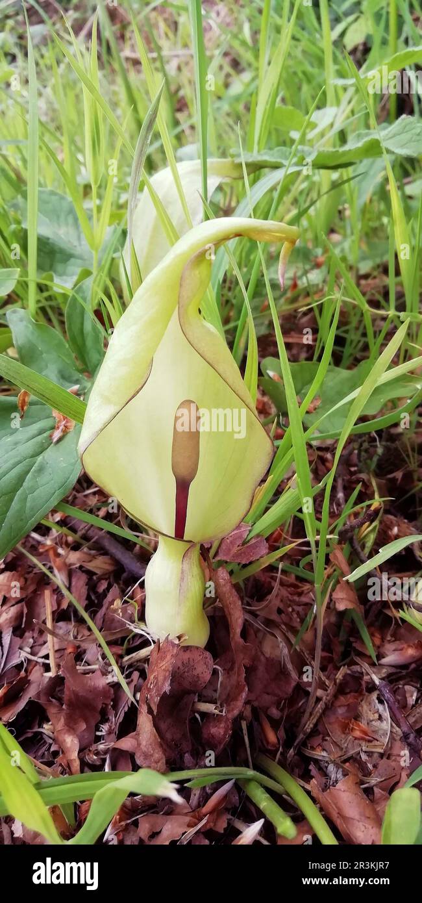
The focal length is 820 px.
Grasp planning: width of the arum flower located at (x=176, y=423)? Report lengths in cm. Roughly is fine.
7

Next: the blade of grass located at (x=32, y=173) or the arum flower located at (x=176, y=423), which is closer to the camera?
arum flower

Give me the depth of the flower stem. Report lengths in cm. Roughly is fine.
38

